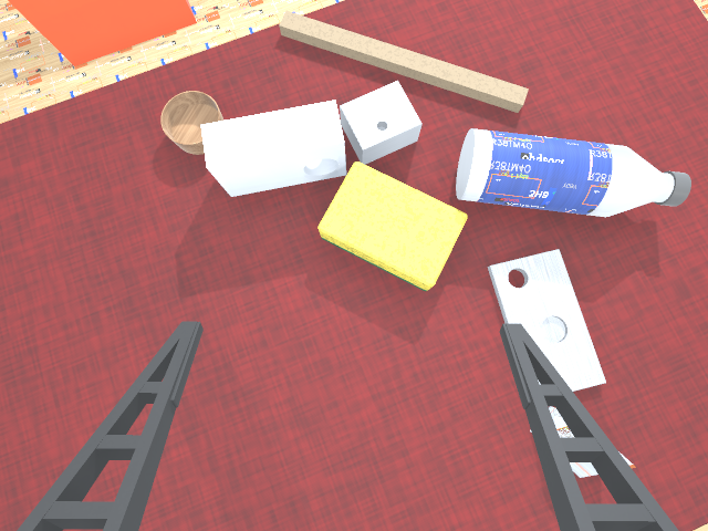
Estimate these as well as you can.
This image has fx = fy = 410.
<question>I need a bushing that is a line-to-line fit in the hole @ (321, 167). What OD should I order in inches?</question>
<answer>1.3</answer>
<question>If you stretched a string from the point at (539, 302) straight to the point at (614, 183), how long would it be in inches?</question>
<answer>4.6</answer>
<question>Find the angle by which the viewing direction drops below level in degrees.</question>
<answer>79</answer>
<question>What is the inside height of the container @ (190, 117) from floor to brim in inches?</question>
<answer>0.7</answer>
